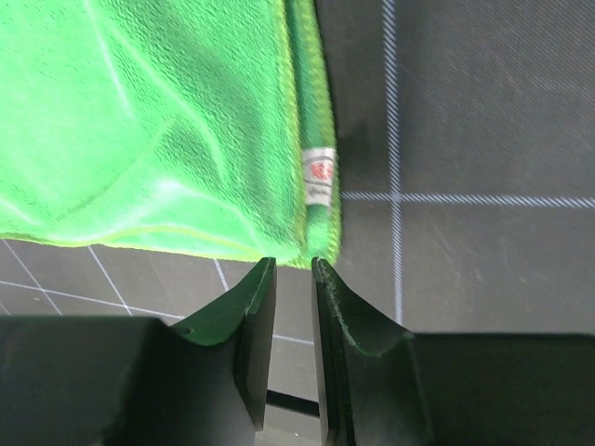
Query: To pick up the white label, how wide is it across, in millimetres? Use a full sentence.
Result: The white label measures 12 mm across.
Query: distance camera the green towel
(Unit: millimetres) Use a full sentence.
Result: Seen from the camera, the green towel lies at a depth of 153 mm.
